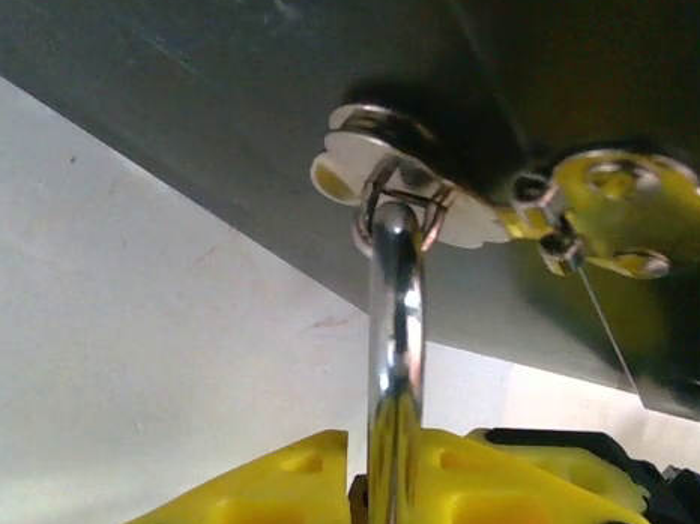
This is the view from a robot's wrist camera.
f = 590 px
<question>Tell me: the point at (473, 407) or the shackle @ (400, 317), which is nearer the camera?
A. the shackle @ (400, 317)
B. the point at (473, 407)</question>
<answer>A.</answer>
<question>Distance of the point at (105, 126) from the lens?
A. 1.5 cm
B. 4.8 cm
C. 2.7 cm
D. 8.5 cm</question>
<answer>D.</answer>
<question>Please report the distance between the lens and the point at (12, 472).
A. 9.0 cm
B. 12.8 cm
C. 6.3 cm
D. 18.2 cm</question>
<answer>A.</answer>
